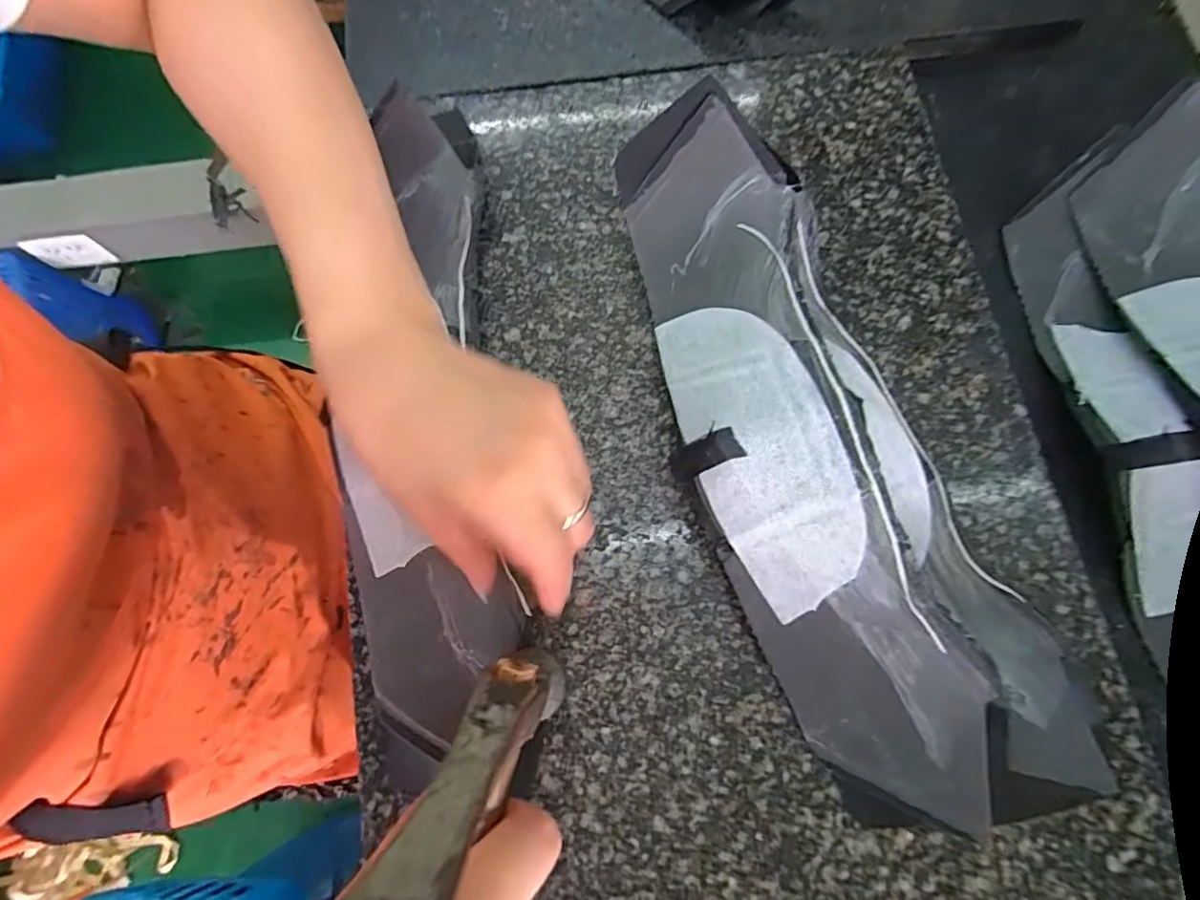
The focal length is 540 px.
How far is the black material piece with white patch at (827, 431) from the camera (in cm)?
25.0
